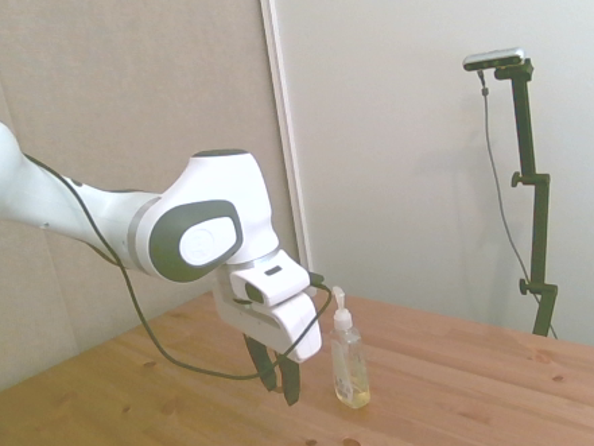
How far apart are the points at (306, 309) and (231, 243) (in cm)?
12.0
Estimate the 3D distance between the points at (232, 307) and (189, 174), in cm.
21.7
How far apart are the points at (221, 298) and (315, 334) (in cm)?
17.6
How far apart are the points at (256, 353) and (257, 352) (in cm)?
0.3
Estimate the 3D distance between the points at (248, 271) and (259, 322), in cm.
8.1
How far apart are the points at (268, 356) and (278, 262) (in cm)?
17.5
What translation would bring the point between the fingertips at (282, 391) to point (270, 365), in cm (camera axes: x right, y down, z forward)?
-1.8, -3.1, 1.5
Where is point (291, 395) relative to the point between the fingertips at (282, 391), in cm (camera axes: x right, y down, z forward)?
1.6, -0.7, -3.8
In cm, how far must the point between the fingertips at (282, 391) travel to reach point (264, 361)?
4.7
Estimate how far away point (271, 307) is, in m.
0.613
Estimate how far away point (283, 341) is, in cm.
63.8
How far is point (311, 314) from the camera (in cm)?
62.6
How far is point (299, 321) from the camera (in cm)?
61.5
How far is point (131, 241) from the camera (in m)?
0.567
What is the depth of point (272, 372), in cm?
75.6
